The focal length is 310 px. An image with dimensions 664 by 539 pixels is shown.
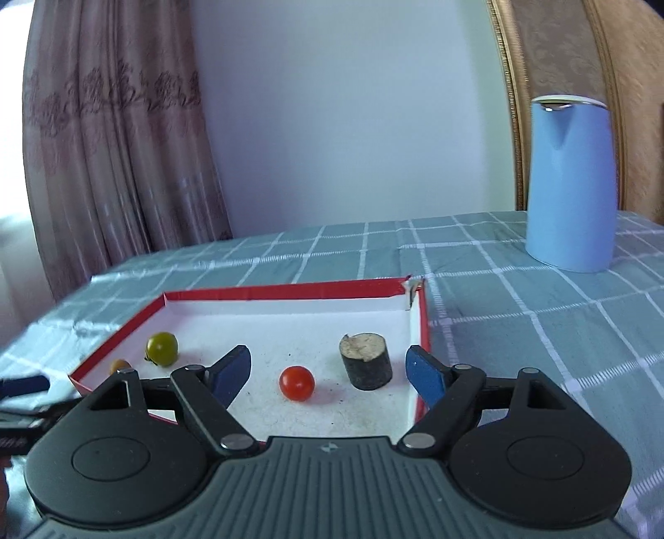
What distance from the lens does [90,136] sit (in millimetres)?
724

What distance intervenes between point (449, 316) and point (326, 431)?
17.1 cm

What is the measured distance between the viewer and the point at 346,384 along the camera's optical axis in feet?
0.763

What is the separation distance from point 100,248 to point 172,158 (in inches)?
20.39

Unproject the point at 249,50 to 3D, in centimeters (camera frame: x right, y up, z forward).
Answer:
(-33.2, 94.9, 101.7)

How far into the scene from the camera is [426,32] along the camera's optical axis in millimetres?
770

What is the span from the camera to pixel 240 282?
460mm

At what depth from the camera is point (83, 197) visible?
780mm

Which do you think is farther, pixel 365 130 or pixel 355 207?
pixel 355 207

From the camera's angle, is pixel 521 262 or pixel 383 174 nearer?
pixel 521 262

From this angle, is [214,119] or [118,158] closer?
[118,158]

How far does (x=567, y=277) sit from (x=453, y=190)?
752 millimetres

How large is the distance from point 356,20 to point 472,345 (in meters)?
1.148

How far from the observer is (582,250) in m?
0.306

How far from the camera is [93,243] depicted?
2.762 ft

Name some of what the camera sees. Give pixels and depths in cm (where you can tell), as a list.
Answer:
- red cherry tomato [296,382]: 21.7 cm
- white floor [332,413]: 20.9 cm
- light blue jug [569,183]: 29.5 cm
- green tomato [162,348]: 27.2 cm
- small brown round fruit [119,365]

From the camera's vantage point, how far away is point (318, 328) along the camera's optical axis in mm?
310

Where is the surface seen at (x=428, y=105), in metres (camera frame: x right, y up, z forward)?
(0.333, 0.575, 0.893)
